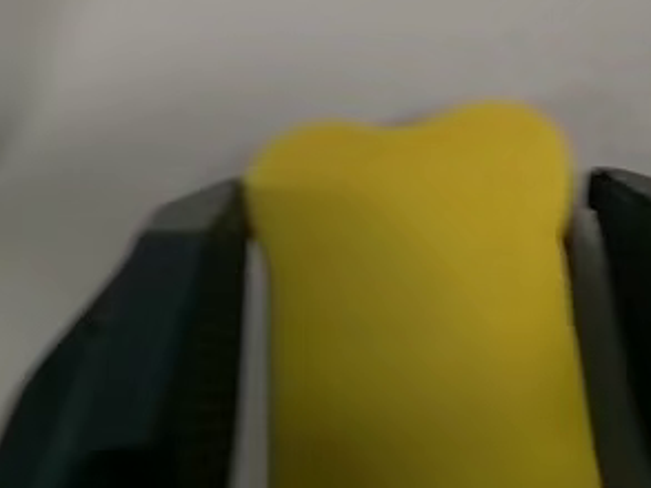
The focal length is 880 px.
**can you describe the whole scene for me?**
it's a blurry close-up of a plain yellow object with a wavy top edge, sitting between two dark gripper fingers. the background is a pale greyish surface with nothing else clear on it.

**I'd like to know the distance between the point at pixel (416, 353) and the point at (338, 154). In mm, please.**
around 24 mm

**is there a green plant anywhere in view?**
no, there isn't one

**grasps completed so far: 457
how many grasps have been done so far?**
457 grasps have been completed so far.

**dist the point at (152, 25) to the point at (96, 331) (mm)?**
around 67 mm

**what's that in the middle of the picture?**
it's a plain yellow thing with rounded top corners and a slight dip in its top edge, but it's too blurry to say exactly what it is.

